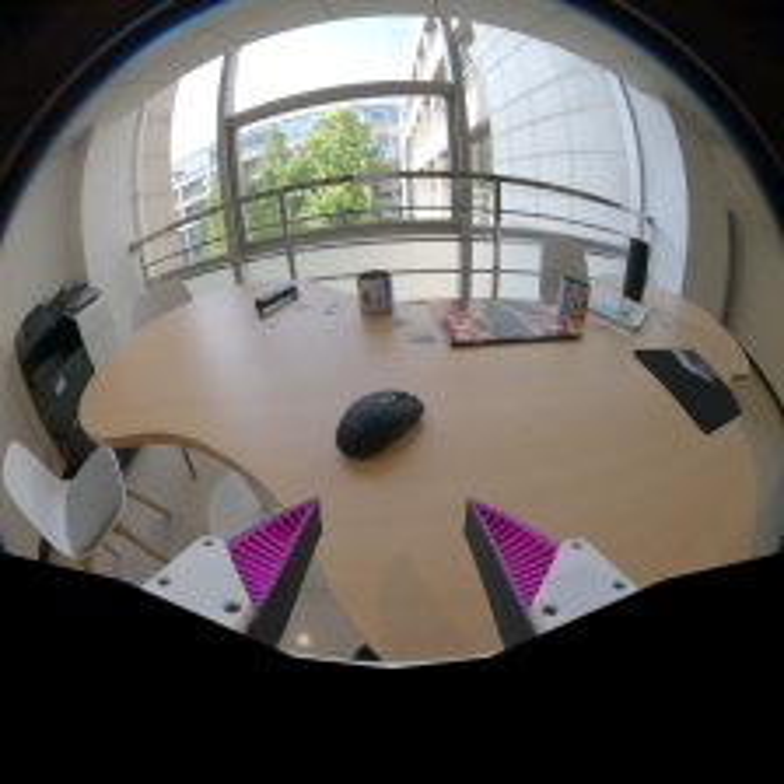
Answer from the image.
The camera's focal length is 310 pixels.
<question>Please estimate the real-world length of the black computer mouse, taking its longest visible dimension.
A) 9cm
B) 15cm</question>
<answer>A) 9cm</answer>
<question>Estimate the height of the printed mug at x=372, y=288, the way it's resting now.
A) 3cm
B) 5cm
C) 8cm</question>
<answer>C) 8cm</answer>
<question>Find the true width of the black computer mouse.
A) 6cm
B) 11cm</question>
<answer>A) 6cm</answer>
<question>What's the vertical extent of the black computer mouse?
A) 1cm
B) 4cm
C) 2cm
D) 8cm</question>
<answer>B) 4cm</answer>
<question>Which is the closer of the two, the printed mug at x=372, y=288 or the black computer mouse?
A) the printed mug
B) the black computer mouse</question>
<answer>B) the black computer mouse</answer>
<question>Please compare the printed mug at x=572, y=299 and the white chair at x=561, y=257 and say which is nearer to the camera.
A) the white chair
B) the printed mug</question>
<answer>B) the printed mug</answer>
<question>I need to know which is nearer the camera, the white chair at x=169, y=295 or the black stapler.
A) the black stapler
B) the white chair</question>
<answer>A) the black stapler</answer>
